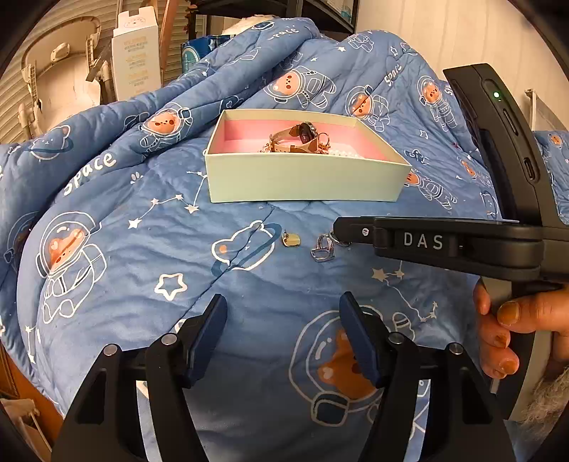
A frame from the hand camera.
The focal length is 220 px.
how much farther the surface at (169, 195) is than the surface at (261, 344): 7.4 centimetres
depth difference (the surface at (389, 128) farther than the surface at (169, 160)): 12.1 centimetres
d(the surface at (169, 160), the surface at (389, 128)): 38.2 centimetres
